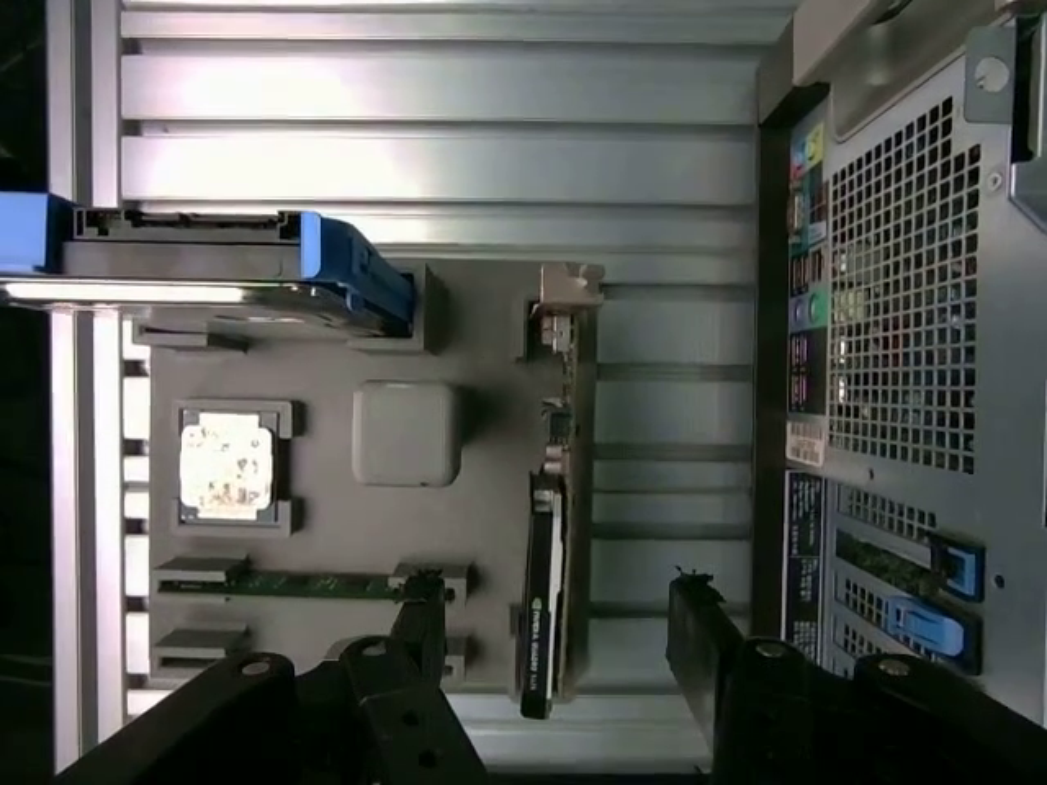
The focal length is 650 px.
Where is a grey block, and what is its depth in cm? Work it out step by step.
Pixel: (404, 432)
Opposite edges: (352, 434), (460, 434)
Span in the image = 460 - 352 = 108 px
Real span ≈ 2.9 cm
Distance from the camera = focal length × real span / span in the image = 650 × 2.9 / 108 = 17.5 cm
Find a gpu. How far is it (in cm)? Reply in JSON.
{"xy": [550, 540], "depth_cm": 24.0}
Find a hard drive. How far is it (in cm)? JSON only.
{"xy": [215, 260], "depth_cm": 16.4}
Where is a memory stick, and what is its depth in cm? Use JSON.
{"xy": [310, 583], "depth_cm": 30.2}
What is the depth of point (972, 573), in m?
0.173
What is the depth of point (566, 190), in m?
0.316
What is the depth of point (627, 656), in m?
0.323
